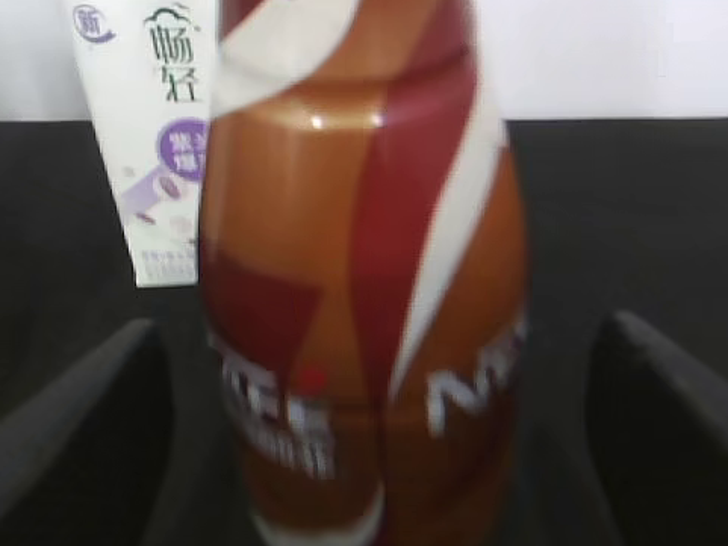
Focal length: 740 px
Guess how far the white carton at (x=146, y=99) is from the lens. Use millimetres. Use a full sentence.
The estimated depth of the white carton at (x=146, y=99) from the camera is 185 mm.
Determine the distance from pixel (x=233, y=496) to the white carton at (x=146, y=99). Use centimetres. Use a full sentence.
The straight-line distance between pixel (x=233, y=496) and the white carton at (x=146, y=99) is 9.7 cm.
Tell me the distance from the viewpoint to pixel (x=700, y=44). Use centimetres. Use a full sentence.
Along the camera's viewing axis, pixel (x=700, y=44) is 28.1 cm out.
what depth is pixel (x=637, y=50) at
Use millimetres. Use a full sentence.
Pixel (x=637, y=50) lies at roughly 285 mm from the camera.
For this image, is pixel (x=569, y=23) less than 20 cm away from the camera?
no
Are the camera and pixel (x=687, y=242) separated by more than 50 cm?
no
